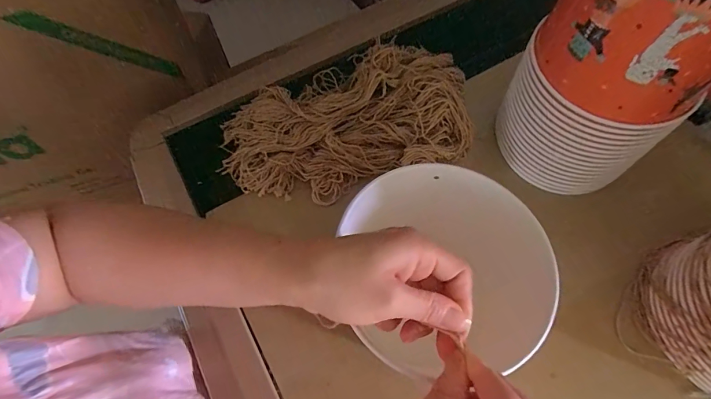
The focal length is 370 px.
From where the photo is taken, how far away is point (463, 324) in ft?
0.733

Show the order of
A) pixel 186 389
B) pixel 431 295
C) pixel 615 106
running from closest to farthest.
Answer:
pixel 431 295 < pixel 615 106 < pixel 186 389

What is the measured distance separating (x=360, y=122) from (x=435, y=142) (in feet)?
0.301

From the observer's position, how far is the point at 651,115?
32.4 centimetres

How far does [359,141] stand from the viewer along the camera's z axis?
43.5cm

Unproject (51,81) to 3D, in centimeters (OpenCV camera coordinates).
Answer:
(-38.8, -15.1, 47.9)

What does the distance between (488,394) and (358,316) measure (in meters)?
0.078

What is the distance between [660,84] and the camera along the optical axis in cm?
29.6

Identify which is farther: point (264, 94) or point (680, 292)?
point (264, 94)

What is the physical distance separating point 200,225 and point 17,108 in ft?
1.473

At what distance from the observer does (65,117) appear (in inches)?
21.14

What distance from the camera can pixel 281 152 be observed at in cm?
44.8

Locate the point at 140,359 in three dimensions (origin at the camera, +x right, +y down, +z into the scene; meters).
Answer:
(-0.182, 0.136, 0.318)

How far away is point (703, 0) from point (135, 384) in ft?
1.610

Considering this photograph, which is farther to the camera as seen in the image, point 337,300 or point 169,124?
point 169,124

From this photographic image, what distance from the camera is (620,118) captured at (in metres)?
0.331

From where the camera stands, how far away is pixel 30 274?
0.810 feet

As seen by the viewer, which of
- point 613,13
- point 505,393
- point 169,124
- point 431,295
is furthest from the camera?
point 169,124

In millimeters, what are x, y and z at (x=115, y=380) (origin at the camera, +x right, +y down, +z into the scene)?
(-181, 136, 282)

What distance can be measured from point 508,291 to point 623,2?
262 millimetres

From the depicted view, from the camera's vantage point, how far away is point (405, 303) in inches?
8.25

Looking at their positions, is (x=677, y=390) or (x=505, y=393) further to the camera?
(x=677, y=390)

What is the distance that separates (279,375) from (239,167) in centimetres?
24.6
